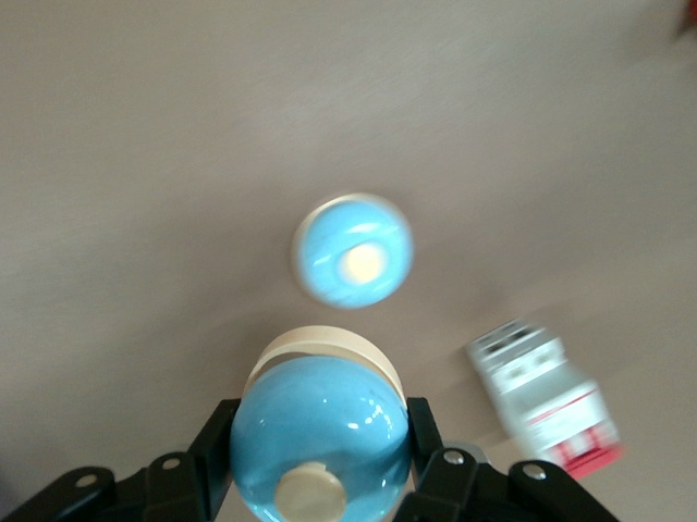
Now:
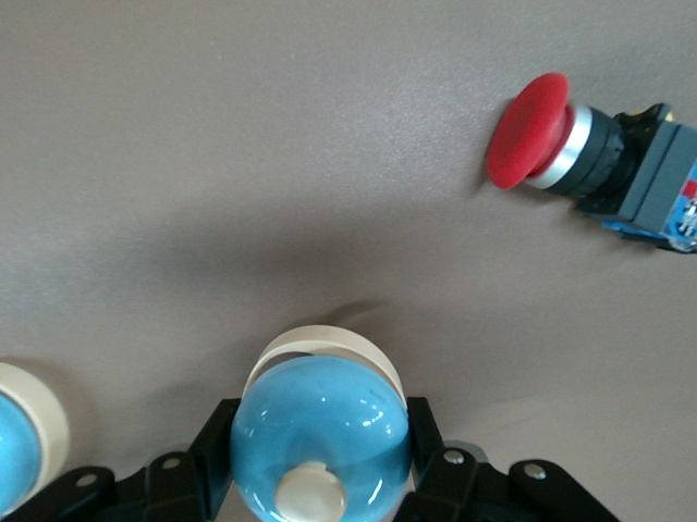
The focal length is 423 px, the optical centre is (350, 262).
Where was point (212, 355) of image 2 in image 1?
[509, 170]
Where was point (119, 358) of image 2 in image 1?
[445, 180]
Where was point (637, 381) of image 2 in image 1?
out of view
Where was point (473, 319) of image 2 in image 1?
[672, 127]
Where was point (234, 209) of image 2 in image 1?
[526, 63]
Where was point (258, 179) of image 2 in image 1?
[542, 41]
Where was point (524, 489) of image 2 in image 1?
on the gripper
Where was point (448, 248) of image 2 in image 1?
[659, 79]
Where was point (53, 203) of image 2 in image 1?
[404, 69]
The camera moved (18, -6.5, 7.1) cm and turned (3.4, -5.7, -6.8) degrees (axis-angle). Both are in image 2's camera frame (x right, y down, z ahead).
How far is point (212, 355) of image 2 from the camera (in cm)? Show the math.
Match in image 1: (509, 170)
Lens distortion: small
With the camera's turn undone = (509, 170) rotated by (-3.4, 5.7, 6.8) degrees = (566, 215)
Disparity in x = 566 - 212 = 354 px
Pixels from centre = 566 - 350 = 216 px
Depth = (focal length * move right - pixels from centre * move ahead) / disparity = (423 * 18 - 216 * 7.1) / 354 = (7614 - 1533.6) / 354 = 6080.4 / 354 = 17.2 cm
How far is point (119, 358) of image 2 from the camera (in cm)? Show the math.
Match in image 1: (445, 180)
Lens distortion: small
With the camera's turn undone = (445, 180) rotated by (-3.4, 5.7, 6.8) degrees = (497, 218)
Disparity in x = 497 - 119 = 378 px
Pixels from centre = 497 - 350 = 147 px
Depth = (focal length * move right - pixels from centre * move ahead) / disparity = (423 * 18 - 147 * 7.1) / 378 = (7614 - 1043.7) / 378 = 6570.3 / 378 = 17.4 cm
